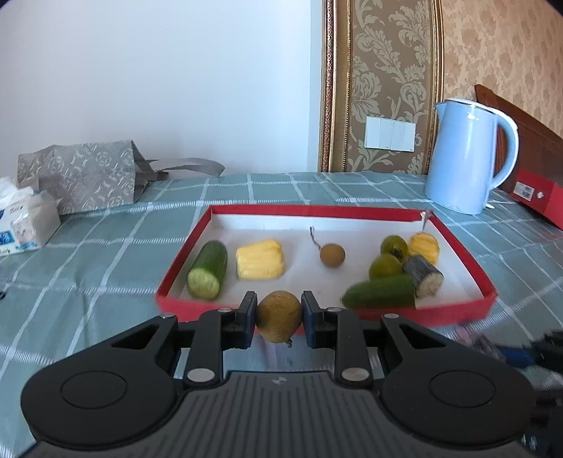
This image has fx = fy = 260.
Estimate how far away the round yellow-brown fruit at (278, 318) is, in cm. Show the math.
Actual size ≈ 2.9 cm
Endpoints: (275, 343), (283, 290)
Apparent size = √((283 - 275)² + (343 - 290)²) = 54 px
Depth = focal length × actual size / apparent size = 260 × 2.9 / 54 = 14.0 cm
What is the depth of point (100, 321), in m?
0.196
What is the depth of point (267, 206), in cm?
35.1
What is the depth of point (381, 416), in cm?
4.4
